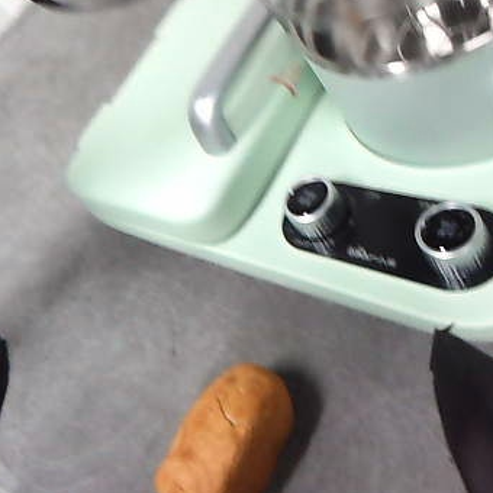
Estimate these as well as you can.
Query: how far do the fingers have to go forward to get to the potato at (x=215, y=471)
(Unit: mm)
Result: Approximately 170 mm.
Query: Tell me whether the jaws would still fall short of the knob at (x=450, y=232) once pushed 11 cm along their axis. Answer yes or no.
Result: yes
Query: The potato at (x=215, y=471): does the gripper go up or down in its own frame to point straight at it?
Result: The gripper should go down.
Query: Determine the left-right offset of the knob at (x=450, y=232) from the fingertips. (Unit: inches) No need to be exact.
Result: It comes to 5 in to the right.
